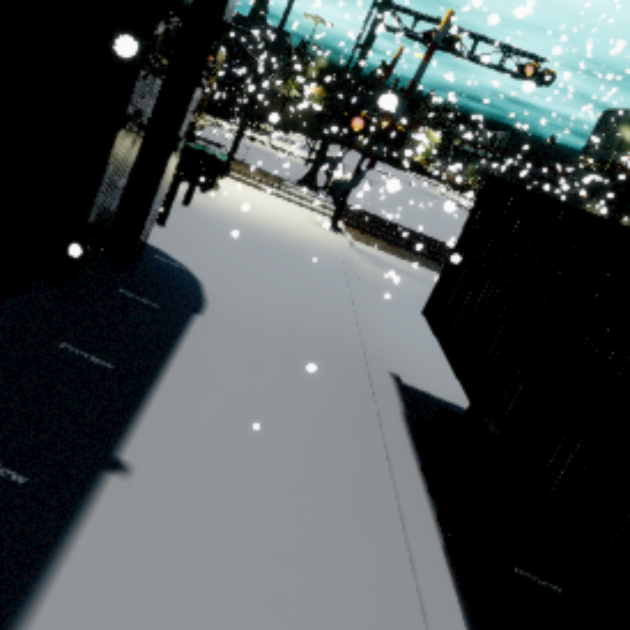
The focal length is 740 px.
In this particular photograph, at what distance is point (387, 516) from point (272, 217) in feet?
50.6

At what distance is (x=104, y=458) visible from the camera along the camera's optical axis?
6.10 meters

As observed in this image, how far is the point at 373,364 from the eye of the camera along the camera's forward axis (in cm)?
1202

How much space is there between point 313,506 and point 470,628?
1552mm

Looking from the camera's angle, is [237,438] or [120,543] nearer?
[120,543]

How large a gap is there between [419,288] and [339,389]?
40.7 ft

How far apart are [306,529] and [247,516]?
580 mm

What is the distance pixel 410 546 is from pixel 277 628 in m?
2.21

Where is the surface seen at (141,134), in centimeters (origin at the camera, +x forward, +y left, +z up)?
(1054, 260, 270)

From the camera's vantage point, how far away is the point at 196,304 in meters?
11.1

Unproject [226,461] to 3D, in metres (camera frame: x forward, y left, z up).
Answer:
(7.04, 0.88, -1.36)

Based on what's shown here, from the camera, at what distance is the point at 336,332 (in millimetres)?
13008

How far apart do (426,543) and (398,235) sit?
23.1 meters

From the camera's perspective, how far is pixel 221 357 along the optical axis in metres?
9.48

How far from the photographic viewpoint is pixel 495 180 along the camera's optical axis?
38.0ft

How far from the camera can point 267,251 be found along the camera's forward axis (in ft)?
55.8

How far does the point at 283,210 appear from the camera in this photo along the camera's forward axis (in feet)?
80.0

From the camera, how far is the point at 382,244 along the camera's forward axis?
89.2 feet

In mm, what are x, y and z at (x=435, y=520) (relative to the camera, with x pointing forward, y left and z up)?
(8391, -1171, -2134)
